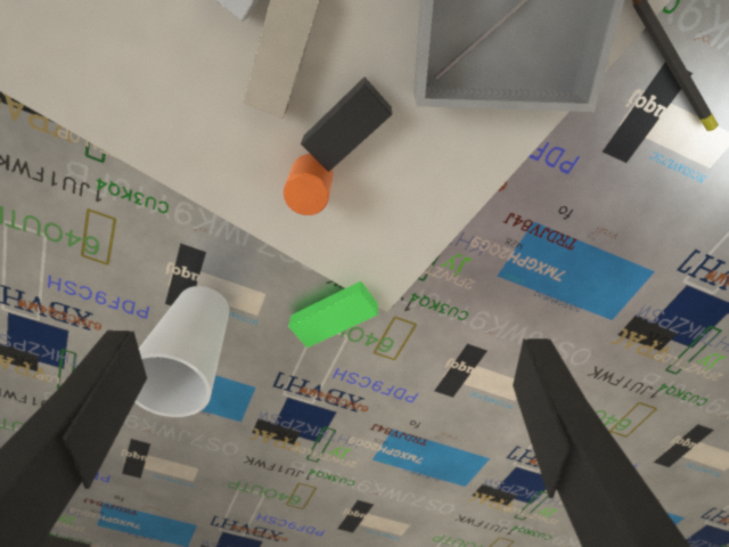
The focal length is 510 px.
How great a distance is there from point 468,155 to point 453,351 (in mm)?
195

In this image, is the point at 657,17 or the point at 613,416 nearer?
the point at 657,17

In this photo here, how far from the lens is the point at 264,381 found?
51.8 centimetres

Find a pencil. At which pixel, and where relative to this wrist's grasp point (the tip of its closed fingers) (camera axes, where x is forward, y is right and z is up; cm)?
[674, 64], offset (19.0, 21.4, 16.2)

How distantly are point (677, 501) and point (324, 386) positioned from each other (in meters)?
0.452

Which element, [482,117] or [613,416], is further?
[613,416]

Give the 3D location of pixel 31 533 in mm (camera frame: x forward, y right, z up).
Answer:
(106, -68, -54)

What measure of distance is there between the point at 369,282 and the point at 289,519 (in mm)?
379

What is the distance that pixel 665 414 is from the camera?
530 mm

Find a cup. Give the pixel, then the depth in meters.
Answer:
(188,344), 0.385 meters

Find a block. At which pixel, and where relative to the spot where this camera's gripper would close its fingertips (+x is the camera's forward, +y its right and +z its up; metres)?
(346, 124), offset (0.203, -0.002, 0.126)

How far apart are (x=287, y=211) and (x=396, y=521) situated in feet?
1.459

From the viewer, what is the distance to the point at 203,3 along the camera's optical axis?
33.1 centimetres

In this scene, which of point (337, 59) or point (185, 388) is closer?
point (337, 59)

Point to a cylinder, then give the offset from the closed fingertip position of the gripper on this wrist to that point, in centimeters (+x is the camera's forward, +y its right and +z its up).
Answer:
(308, 186), offset (20.8, -2.9, 8.5)

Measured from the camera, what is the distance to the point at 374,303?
0.449 m

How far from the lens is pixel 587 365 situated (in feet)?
1.627

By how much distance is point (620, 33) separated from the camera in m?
0.335

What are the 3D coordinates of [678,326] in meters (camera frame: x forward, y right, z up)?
(0.468, 0.286, -0.048)

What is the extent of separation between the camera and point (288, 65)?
334 millimetres

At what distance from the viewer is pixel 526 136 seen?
1.225 feet
